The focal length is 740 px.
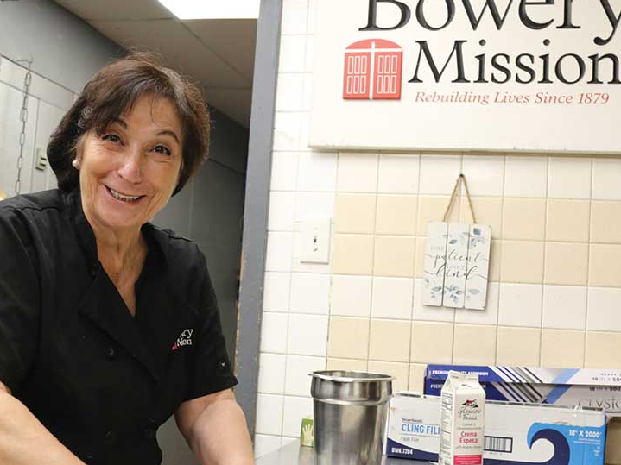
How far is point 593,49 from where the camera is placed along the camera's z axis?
2.22 m

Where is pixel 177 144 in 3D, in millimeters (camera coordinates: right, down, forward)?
(-256, -170, 1485)

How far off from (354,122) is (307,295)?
57 cm

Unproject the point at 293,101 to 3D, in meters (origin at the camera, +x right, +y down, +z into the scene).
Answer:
(-0.05, -0.43, 2.49)

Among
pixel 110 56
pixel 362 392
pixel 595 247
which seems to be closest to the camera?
pixel 362 392

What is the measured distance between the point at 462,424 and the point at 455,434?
3 cm

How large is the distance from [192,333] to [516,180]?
116 centimetres

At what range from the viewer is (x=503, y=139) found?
2.24 meters

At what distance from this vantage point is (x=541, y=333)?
2.17 m

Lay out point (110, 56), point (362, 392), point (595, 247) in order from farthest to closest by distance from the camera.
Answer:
1. point (110, 56)
2. point (595, 247)
3. point (362, 392)

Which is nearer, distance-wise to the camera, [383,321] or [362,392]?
[362,392]

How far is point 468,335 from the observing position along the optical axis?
222 cm

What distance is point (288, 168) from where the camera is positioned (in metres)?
2.46

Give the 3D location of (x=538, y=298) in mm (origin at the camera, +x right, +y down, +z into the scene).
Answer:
(693, 199, 2187)

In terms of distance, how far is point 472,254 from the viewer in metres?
2.23

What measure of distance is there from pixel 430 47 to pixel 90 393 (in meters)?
1.52

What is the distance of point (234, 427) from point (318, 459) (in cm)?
29

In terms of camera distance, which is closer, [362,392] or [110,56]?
[362,392]

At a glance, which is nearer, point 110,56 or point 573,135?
point 573,135

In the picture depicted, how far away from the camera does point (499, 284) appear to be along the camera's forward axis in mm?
2225

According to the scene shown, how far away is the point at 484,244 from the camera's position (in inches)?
87.7

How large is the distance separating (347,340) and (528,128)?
0.87m

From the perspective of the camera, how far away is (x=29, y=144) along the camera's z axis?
4.08 meters
